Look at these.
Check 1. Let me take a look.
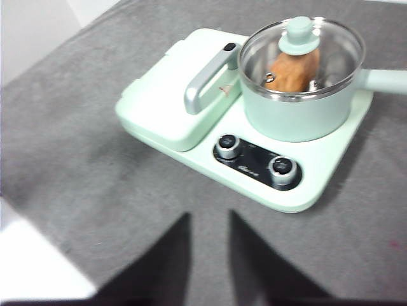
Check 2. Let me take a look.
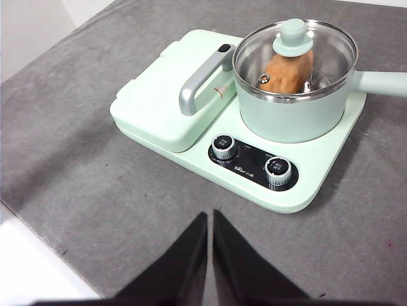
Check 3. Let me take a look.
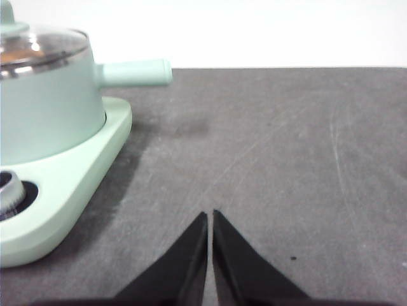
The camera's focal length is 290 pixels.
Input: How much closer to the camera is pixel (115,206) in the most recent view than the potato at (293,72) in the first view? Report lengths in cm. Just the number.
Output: 7.3
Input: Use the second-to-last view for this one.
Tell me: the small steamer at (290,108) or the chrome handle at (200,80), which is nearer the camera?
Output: small steamer
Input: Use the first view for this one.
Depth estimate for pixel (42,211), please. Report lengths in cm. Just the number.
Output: 48.7
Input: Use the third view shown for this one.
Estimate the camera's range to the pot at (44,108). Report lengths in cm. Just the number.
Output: 26.0
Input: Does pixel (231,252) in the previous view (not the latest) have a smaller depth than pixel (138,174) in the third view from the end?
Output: yep
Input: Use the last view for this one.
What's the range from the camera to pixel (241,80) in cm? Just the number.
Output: 63.0
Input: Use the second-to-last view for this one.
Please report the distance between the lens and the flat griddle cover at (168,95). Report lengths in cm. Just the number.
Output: 46.2
